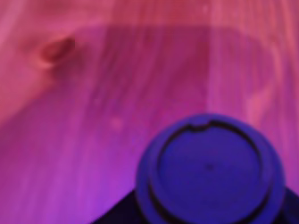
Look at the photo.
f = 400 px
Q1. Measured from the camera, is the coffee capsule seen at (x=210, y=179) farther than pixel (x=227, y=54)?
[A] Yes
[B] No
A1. [B] No

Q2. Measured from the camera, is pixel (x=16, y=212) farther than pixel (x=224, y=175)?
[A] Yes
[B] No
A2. [A] Yes

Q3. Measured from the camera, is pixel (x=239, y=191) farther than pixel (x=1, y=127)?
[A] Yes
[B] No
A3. [B] No

